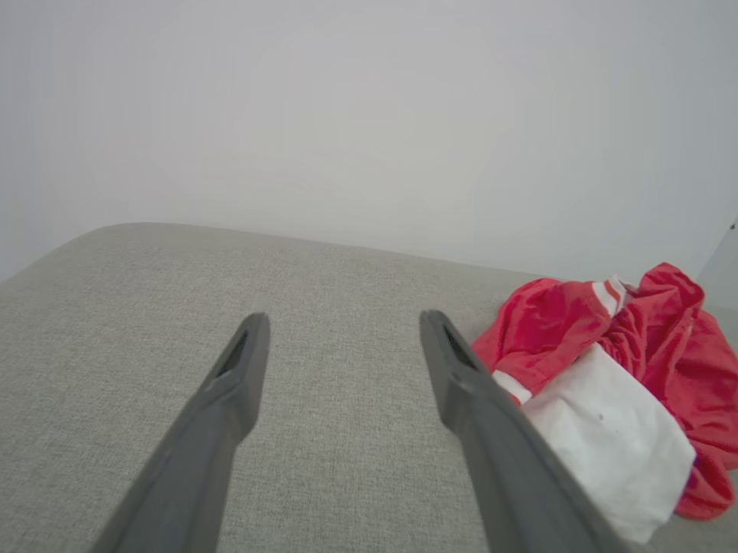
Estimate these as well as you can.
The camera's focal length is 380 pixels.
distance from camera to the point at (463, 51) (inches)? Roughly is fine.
21 in

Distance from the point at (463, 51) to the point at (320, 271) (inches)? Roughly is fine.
15 in

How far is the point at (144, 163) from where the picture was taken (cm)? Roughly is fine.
57 cm

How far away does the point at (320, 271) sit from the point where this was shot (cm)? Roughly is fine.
40 cm

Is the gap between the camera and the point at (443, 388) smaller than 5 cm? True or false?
False

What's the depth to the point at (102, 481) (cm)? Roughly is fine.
20 cm

